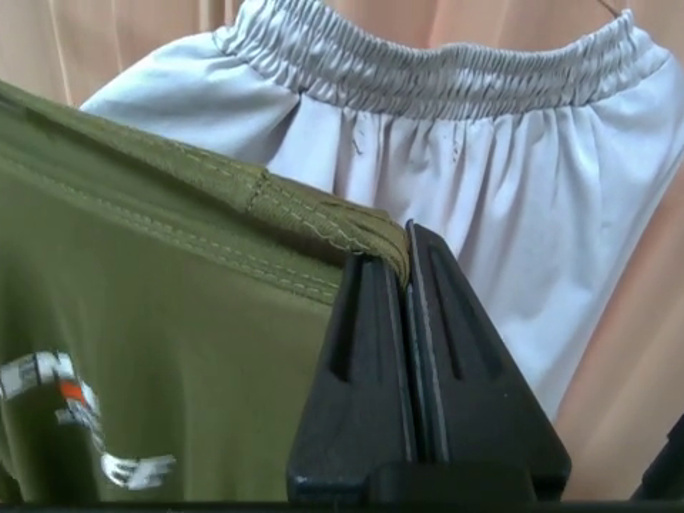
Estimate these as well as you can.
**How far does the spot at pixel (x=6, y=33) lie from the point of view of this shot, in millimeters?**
708

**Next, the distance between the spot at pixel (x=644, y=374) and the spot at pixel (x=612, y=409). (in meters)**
0.083

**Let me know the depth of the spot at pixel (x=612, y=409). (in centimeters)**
65.8

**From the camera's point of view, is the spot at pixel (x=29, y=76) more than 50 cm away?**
Yes

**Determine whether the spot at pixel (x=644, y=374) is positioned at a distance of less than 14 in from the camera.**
No

